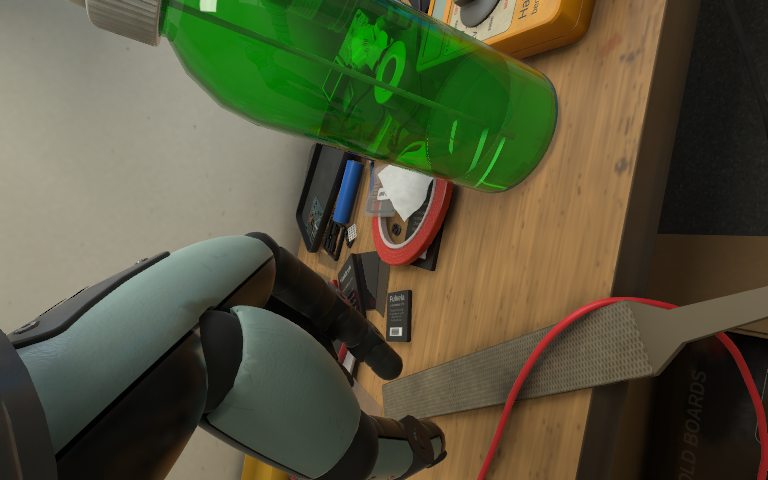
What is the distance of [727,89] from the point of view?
0.80 m

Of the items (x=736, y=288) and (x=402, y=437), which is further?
(x=736, y=288)

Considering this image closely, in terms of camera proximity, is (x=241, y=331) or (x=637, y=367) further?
(x=637, y=367)

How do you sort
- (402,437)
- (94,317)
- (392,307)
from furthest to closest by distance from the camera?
(392,307) > (402,437) > (94,317)

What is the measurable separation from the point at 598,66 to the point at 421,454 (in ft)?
0.61

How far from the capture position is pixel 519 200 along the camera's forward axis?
8.69 inches

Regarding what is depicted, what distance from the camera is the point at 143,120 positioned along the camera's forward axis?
0.48m

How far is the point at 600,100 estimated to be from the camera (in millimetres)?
187

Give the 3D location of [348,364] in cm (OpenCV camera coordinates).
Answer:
(-3.1, 11.0, 35.4)

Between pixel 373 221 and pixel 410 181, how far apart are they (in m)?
0.06

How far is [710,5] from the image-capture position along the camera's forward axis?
857 mm

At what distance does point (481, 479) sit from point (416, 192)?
0.19 meters

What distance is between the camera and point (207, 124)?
510 mm

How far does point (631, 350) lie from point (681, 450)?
52.1cm

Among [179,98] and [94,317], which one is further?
[179,98]

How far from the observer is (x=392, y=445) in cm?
10.1

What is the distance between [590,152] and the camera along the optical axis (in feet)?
0.61

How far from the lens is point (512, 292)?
21.5 cm

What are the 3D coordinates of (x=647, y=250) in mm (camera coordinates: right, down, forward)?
(116, 5, 176)

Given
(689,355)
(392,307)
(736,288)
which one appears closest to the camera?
(392,307)

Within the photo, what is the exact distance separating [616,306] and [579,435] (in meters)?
0.06

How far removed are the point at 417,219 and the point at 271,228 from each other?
31.3 cm

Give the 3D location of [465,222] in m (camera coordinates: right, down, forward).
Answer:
(0.052, -0.011, 0.259)
